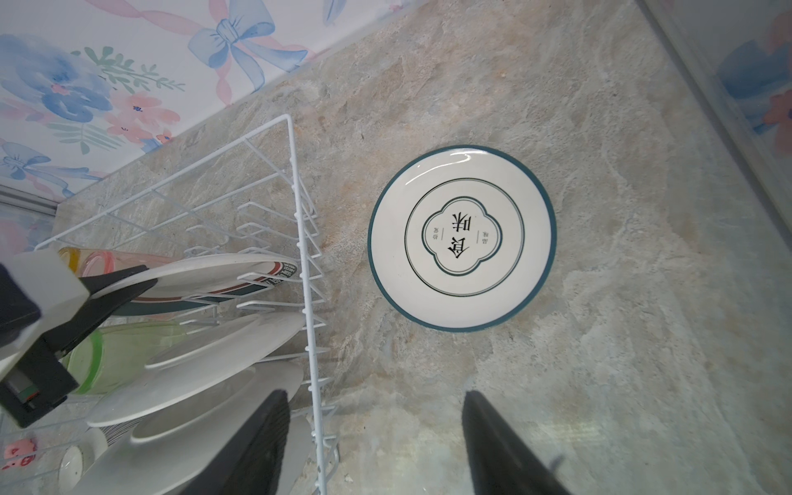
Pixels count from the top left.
**Compared with the rack at pixel (185, 238), is the plate at pixel (463, 219) on the right or the left in the picture?**
Right

**The rack at pixel (185, 238) stays put while the plate at pixel (463, 219) is moved to it. Is that move closer to the camera or farther from the camera?**
Farther

**With an aperture of 40 cm, is the gripper wide enough for the plate at pixel (463, 219)?**
Yes

